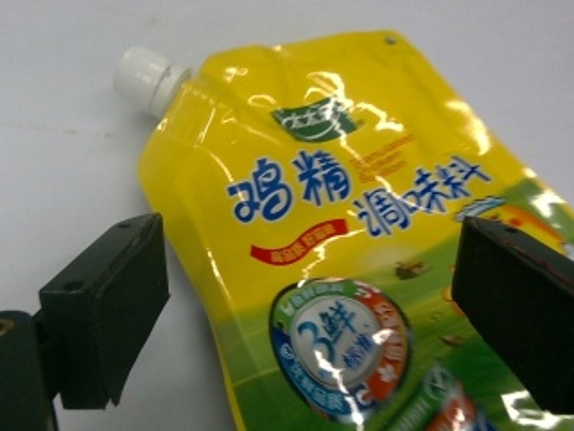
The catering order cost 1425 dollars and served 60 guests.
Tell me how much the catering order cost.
The catering order cost 1425 dollars.
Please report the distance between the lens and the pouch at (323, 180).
roughly 0.144 metres
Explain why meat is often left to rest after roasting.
Resting lets the juices settle back through the meat, so less is lost when it is cut.
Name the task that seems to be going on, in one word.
Grasping
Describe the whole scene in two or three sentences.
A shiny yellow and green pouch with Chinese writing and a white screw cap lies on a pale, plain surface. Dark gripper fingers are visible on the left and right sides, with the pouch between them.
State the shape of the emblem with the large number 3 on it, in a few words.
Round, like a circle
